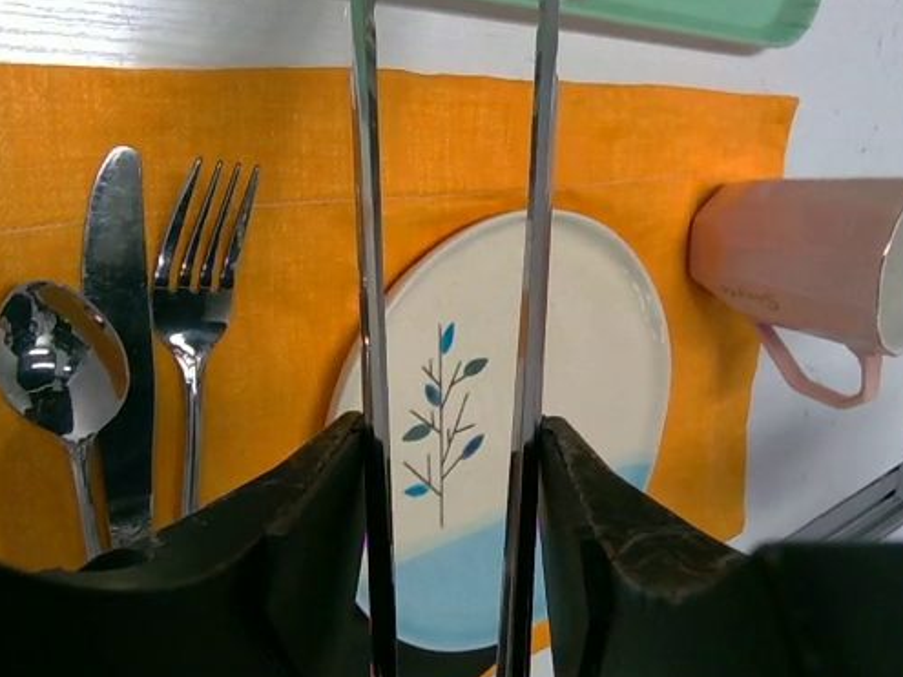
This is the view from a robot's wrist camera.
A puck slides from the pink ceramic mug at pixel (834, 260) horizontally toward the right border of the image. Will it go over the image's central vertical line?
no
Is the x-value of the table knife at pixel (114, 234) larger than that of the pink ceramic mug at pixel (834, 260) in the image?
no
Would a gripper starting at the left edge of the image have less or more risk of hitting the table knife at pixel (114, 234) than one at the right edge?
more
